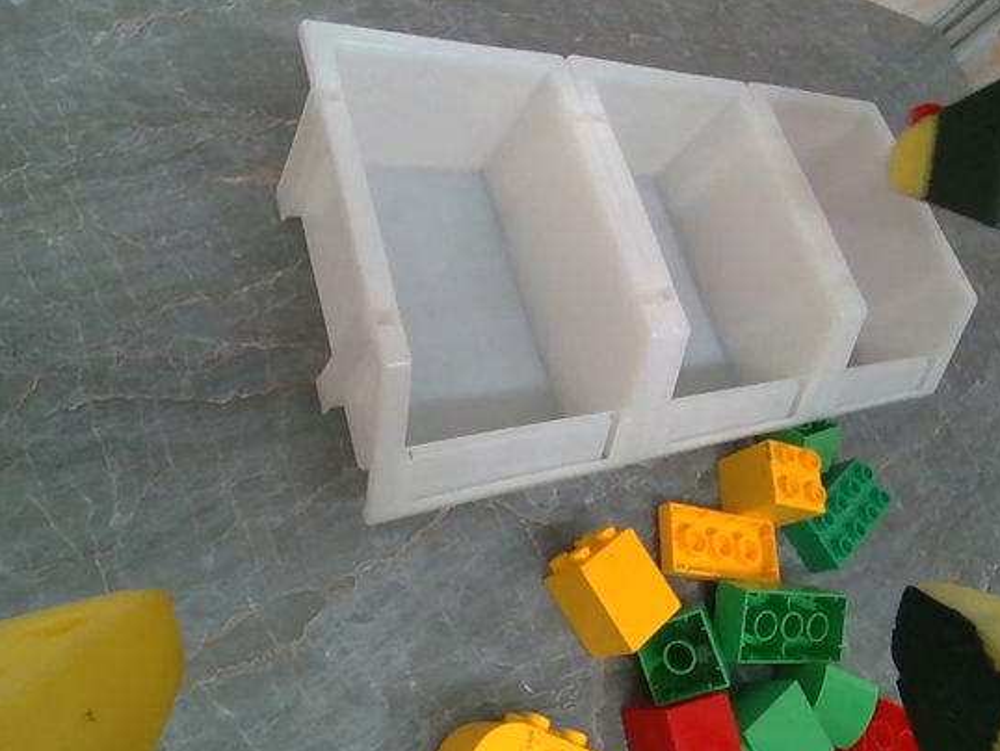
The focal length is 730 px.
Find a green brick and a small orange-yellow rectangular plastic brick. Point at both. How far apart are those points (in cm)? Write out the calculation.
Green brick: pixel (683, 662), depth: about 30.5 cm
Small orange-yellow rectangular plastic brick: pixel (608, 584), depth: about 28.6 cm
Difference across the image: about 5.2 cm
Depth difference = 30.5 - 28.6 = 1.9 cm
Straight-line distance = sqrt(difference across the image^2 + depth difference^2) = sqrt(5.2^2 + 1.9^2) = 5.5 cm
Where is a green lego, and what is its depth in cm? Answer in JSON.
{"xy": [826, 538], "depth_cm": 36.5}
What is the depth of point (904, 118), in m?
0.65
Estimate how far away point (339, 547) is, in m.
0.28
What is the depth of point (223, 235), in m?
0.30
